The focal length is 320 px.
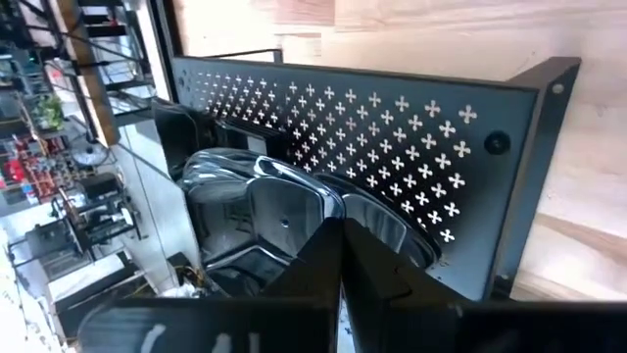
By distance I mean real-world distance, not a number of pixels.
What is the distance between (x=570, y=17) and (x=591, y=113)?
0.064 m

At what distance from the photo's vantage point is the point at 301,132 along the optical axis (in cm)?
21.7

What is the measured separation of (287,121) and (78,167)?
18.836 feet

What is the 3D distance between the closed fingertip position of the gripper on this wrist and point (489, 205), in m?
0.075

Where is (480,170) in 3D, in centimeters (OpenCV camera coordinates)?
(7.2, -0.4, 13.9)

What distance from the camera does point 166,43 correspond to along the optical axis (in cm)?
59.1

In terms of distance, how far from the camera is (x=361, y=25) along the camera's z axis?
12.21 inches

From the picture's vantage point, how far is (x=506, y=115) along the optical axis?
0.406 ft

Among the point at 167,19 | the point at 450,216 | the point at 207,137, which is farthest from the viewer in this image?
the point at 167,19

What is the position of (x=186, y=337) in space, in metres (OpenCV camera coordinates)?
(-0.015, 0.018, 0.035)

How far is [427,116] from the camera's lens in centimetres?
14.8

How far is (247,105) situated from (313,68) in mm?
81

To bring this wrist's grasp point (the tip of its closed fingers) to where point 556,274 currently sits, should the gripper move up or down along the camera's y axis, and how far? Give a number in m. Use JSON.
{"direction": "down", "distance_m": 0.059}

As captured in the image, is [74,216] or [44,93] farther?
[74,216]

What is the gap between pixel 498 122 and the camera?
0.127 m

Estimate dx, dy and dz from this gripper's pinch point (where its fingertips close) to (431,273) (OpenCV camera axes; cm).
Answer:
(5.6, 3.4, 7.0)

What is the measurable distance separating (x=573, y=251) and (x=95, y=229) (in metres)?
5.823

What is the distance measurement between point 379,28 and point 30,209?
5387 mm

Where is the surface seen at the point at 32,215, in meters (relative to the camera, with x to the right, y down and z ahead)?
(-3.691, 0.465, 4.102)

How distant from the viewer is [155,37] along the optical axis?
2.013 feet

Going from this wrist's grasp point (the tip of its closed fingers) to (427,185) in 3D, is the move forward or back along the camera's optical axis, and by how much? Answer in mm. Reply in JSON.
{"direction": "forward", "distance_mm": 51}

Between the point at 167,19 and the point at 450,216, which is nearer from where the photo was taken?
the point at 450,216

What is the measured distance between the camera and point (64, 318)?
383.0 centimetres

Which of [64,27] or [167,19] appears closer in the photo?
[167,19]

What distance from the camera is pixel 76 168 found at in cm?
470.8

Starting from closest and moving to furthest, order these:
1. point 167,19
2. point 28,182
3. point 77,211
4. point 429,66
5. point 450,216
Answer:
point 450,216 → point 429,66 → point 167,19 → point 28,182 → point 77,211

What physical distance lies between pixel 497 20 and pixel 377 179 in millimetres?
158
